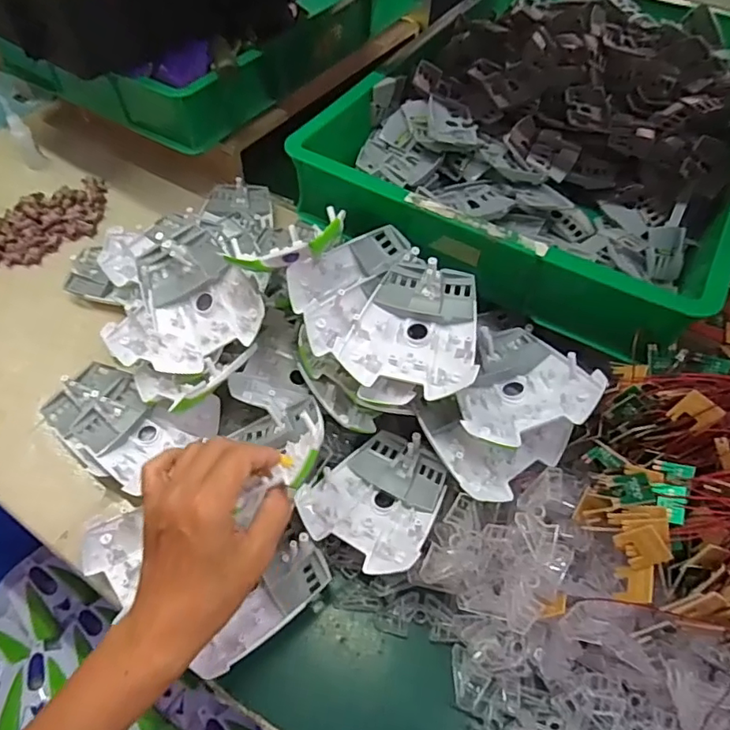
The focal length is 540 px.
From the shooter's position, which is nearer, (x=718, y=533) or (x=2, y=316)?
(x=718, y=533)

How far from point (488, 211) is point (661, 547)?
31.4 centimetres

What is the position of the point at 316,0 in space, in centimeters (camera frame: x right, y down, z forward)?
(-6.7, -50.8, 75.4)

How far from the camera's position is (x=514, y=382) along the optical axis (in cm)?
42.2

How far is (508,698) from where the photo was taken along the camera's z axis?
366 millimetres

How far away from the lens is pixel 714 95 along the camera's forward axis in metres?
0.57

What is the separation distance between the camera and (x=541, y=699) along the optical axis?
0.37 m

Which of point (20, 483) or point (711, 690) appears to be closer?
point (711, 690)

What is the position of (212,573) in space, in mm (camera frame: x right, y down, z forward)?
(-87, 119, 309)

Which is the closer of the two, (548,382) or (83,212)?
(548,382)

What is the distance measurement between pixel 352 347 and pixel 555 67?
42.2 cm

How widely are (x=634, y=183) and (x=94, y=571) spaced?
1.920 ft

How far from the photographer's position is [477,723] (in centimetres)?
36.2

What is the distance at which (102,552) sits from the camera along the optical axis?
41.0cm

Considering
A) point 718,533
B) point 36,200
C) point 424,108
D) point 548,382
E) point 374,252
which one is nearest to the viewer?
point 718,533

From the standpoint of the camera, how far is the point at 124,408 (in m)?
0.48

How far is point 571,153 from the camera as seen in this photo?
0.54 meters

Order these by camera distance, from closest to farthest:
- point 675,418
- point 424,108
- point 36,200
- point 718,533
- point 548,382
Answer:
point 718,533
point 675,418
point 548,382
point 424,108
point 36,200

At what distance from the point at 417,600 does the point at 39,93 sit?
0.87 meters

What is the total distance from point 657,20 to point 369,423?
62.3cm

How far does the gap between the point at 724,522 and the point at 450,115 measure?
0.42m

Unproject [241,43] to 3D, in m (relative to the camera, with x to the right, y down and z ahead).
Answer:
(-0.151, -0.392, 0.659)

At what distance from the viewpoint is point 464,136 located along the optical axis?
1.685ft
